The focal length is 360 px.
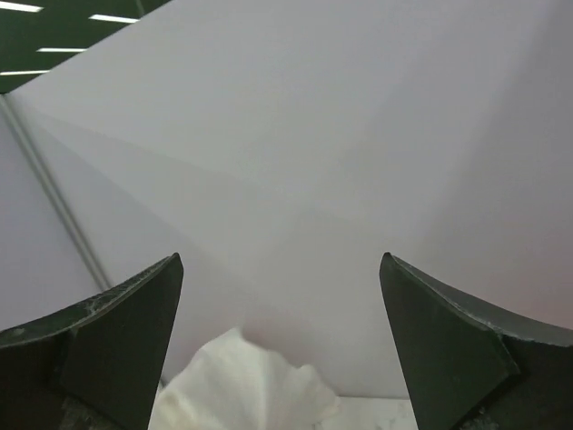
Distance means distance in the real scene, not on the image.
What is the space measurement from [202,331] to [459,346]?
0.878 m

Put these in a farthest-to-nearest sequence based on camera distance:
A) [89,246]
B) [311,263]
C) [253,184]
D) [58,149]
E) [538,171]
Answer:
[89,246] → [58,149] → [311,263] → [253,184] → [538,171]

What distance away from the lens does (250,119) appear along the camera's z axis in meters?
0.556

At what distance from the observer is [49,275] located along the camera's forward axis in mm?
869

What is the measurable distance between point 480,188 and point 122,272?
0.788m

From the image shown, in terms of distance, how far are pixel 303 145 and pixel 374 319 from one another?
37.2 cm

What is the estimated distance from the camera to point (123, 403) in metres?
0.096

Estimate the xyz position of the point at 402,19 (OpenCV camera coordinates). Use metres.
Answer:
(0.142, -0.238, 0.430)

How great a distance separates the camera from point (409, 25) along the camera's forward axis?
430 mm

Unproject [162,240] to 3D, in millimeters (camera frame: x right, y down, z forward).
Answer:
(-267, 55, 758)

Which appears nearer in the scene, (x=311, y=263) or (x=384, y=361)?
(x=311, y=263)

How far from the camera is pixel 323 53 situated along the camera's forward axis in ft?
1.559

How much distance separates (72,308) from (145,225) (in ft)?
2.310

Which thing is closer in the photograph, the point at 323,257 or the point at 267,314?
the point at 323,257

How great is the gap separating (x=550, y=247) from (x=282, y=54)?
0.480 metres

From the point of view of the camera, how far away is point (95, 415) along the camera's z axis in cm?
8.2

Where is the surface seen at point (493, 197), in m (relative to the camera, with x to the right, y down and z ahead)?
(0.295, -0.025, 0.504)

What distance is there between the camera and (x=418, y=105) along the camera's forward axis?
18.47 inches

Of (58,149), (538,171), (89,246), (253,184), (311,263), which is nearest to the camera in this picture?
(538,171)

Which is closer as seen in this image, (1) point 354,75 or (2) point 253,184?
(1) point 354,75

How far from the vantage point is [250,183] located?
618 millimetres

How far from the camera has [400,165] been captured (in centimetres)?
52.0

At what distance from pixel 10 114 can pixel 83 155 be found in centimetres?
19.8
